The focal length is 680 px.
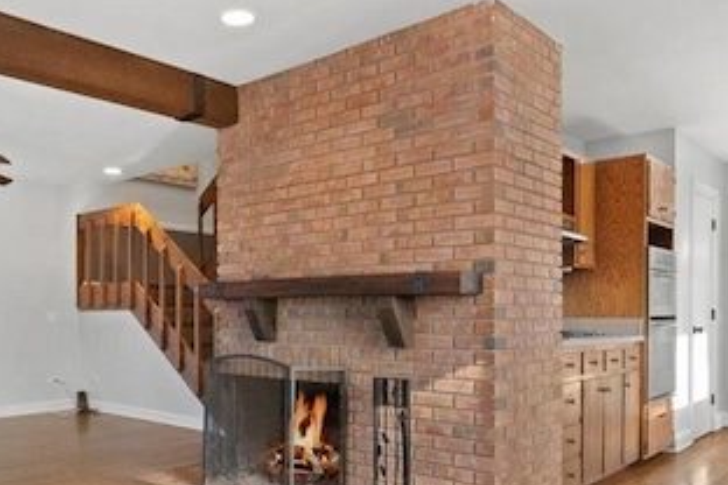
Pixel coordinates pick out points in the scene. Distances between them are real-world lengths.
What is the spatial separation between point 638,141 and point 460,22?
127 inches

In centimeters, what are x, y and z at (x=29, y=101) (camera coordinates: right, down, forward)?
(-239, -101, 470)

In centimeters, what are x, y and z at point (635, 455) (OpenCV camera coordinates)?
(191, 156, 513)

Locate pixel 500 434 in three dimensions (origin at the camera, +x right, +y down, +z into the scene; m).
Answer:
(0.62, 0.92, 3.27)

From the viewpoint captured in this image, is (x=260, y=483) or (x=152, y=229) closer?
(x=260, y=483)

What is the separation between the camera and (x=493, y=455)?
3.22 m

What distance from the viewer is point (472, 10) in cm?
355

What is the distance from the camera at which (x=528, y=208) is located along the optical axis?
3692 millimetres

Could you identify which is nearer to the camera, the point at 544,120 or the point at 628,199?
the point at 544,120

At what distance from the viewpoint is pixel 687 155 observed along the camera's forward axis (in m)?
6.33

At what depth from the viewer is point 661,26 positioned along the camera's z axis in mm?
4004

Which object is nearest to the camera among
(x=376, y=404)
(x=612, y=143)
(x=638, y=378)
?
(x=376, y=404)

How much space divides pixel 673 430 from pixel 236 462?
363 cm

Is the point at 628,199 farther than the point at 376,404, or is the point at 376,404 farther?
the point at 628,199

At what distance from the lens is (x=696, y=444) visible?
6036 millimetres

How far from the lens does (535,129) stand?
379cm

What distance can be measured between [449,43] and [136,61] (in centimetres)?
176

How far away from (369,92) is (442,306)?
1.25 metres

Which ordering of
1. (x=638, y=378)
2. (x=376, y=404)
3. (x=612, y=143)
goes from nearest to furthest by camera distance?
(x=376, y=404), (x=638, y=378), (x=612, y=143)

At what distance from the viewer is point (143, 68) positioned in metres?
4.01

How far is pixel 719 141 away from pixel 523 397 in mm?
4058

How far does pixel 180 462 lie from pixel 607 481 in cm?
295

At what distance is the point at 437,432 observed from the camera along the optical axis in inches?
134
